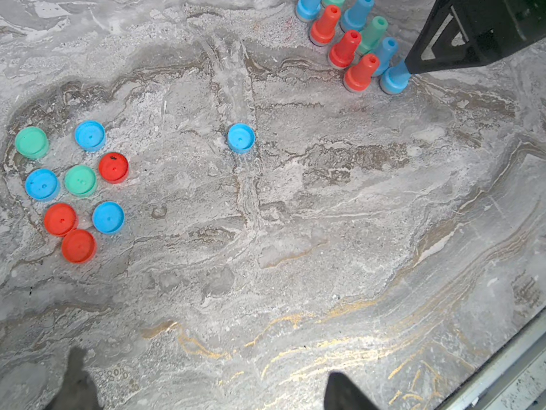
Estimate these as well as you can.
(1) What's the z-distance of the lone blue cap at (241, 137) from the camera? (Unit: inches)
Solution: I'd say 12.7 inches.
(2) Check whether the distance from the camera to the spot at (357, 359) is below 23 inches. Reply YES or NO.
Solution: YES
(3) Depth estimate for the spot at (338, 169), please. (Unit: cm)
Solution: Approximately 34.4 centimetres.
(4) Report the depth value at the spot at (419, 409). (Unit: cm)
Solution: Maybe 30.0 centimetres.
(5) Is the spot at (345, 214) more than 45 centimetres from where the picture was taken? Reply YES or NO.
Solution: NO
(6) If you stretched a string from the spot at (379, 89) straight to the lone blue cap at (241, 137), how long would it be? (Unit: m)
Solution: 0.168 metres
